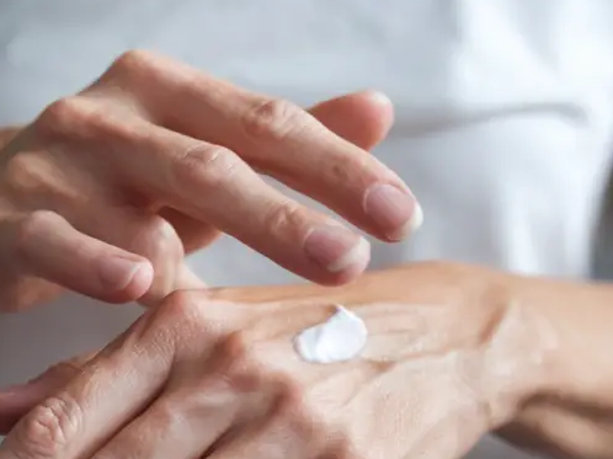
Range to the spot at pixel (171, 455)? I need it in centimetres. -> 37.4 cm.
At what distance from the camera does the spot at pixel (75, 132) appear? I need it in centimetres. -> 40.1 cm.
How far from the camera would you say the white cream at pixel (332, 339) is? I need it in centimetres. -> 39.3 cm.
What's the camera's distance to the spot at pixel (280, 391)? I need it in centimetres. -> 38.0 cm.
